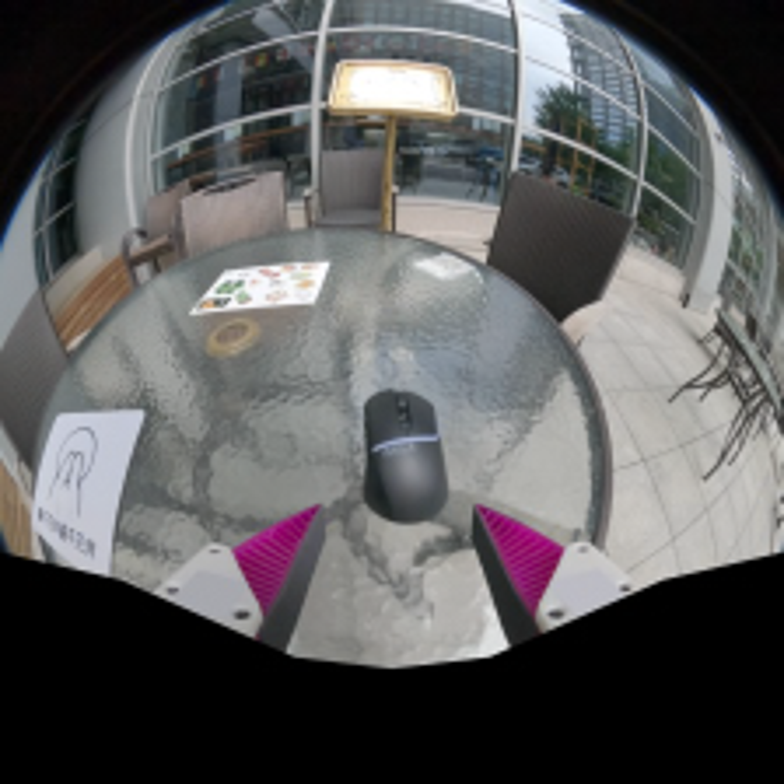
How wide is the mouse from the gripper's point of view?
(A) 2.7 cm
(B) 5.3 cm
B
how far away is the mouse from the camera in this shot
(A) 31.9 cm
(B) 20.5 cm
B
